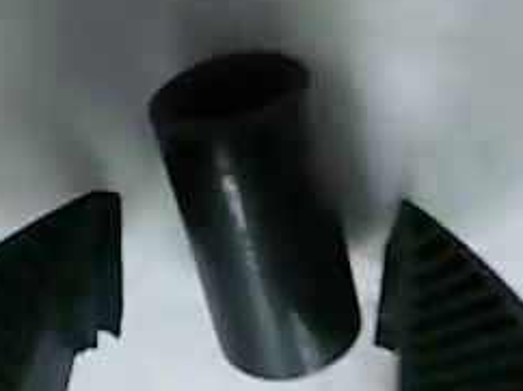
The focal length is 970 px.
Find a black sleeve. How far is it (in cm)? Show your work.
Location: (256, 212)
Edges: (220, 58), (292, 378)
Size in the image = √((292 - 220)² + (378 - 58)²) = 328 px
Physical size ≈ 3.9 cm
Depth = focal length × physical size / size in the image = 970 × 3.9 / 328 = 11.5 cm
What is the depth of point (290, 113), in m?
0.107
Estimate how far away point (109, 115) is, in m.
0.120
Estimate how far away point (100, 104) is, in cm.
11.9
